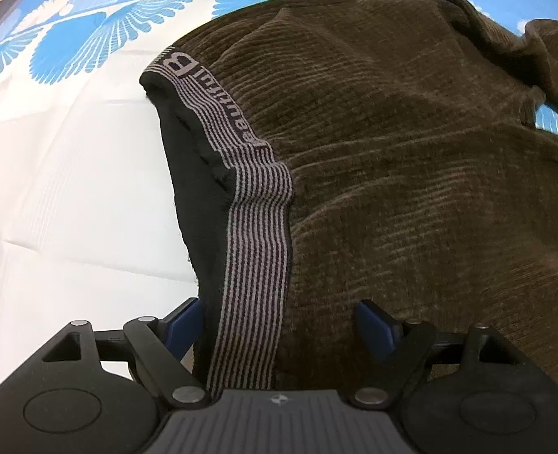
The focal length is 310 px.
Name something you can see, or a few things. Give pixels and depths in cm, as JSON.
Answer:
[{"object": "blue-and-white fan-print cover", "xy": [82, 126], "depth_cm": 24.3}]

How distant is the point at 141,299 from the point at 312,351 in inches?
4.60

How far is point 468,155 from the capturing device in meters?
0.201

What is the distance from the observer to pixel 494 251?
182 mm

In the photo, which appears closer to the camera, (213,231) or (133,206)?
(213,231)

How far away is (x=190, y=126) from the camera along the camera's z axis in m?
0.209

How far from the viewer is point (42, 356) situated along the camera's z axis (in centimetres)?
6.7

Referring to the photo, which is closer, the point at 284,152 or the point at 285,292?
the point at 285,292

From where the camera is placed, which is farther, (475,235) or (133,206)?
(133,206)

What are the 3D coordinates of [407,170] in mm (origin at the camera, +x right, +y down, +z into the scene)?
(88, -38, 198)

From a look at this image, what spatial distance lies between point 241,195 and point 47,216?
0.179 metres

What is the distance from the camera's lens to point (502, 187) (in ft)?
0.644

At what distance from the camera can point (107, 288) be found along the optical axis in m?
0.194

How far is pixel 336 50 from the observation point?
24.5 cm

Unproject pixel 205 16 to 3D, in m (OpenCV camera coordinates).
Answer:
(-0.086, -0.247, 0.297)

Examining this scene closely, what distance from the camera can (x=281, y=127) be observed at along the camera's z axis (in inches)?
8.47

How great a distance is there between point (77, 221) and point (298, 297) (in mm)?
181

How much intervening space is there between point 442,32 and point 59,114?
42.3cm
